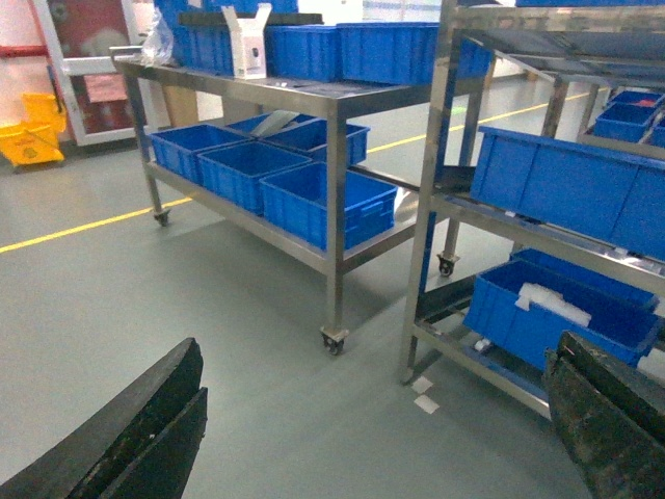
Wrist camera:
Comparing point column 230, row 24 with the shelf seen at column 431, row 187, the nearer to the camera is the shelf seen at column 431, row 187.
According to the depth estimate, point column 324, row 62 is 56.1 inches from the camera.
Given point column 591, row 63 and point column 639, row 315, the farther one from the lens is point column 639, row 315.
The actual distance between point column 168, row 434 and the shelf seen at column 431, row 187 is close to 39.7 inches.
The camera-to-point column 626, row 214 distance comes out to 31.5 inches.
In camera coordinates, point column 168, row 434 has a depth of 3.3 inches.
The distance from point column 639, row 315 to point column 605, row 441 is 52.4 inches.
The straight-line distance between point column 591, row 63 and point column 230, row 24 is 45.8 inches.
